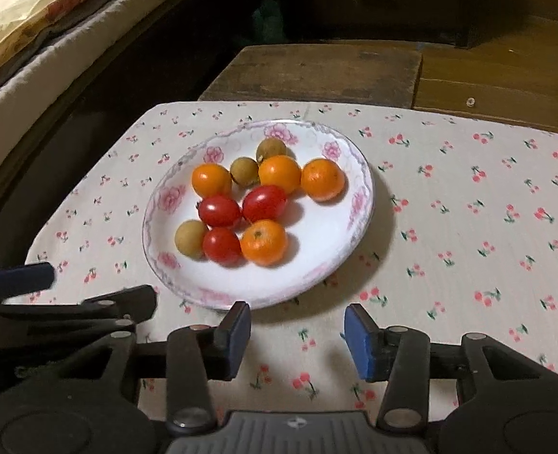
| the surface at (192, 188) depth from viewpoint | 323 millimetres. |
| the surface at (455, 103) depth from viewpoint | 715 millimetres. |
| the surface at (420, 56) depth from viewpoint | 418 millimetres. |
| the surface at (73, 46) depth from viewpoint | 380 millimetres. |
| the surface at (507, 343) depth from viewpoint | 192 millimetres. |
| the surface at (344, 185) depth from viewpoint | 284 millimetres. |
